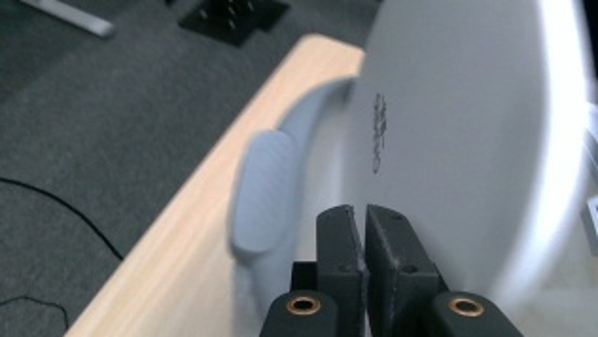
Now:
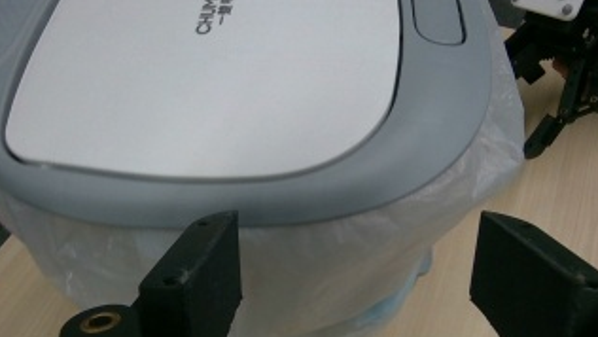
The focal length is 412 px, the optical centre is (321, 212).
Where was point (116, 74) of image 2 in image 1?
hidden
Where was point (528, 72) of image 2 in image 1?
out of view
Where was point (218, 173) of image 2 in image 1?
out of view
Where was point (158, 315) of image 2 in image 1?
on the gripper
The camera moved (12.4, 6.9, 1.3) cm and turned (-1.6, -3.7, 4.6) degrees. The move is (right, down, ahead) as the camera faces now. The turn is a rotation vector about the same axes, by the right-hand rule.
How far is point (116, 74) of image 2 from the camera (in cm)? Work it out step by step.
Match in image 1: hidden, so can't triangulate
Depth ≈ 15.8 cm
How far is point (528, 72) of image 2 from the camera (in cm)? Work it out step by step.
Match in image 1: out of view, so can't triangulate
Depth ≈ 38.1 cm
